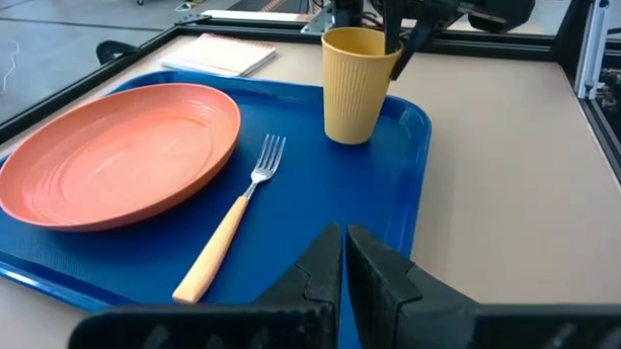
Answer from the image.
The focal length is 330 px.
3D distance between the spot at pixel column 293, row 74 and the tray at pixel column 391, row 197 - 32.4 centimeters
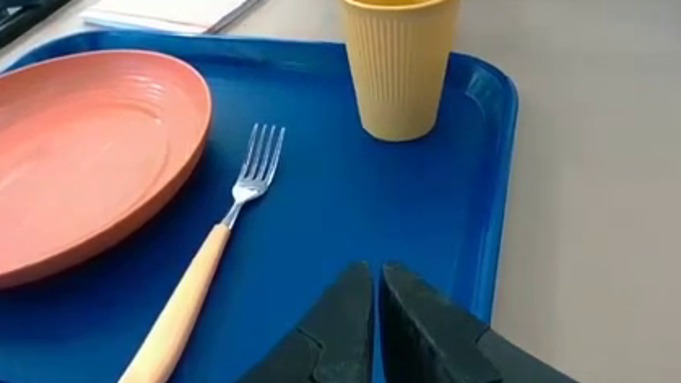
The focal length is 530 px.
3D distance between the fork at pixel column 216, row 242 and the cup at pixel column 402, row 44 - 16.8 centimeters
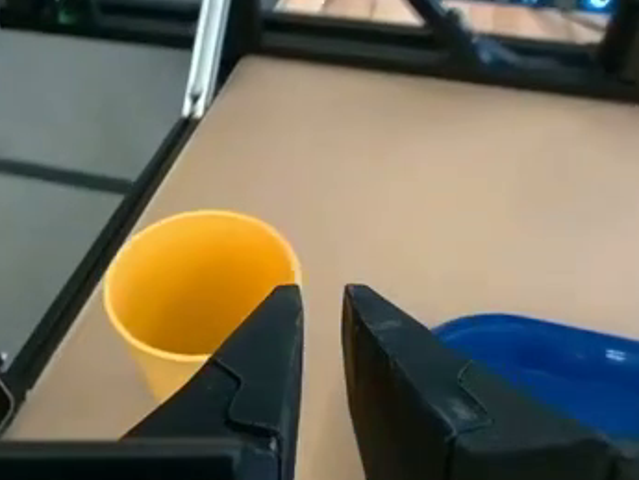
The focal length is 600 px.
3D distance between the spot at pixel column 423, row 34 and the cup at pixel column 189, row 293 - 41.0 centimeters
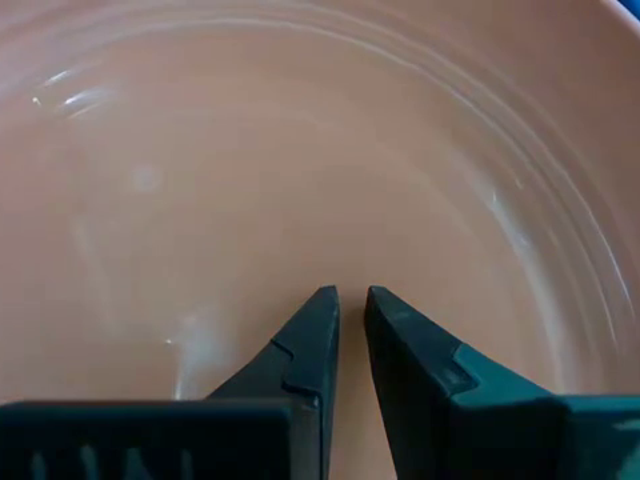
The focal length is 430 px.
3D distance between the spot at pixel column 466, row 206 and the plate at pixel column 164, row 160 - 8.2 centimeters
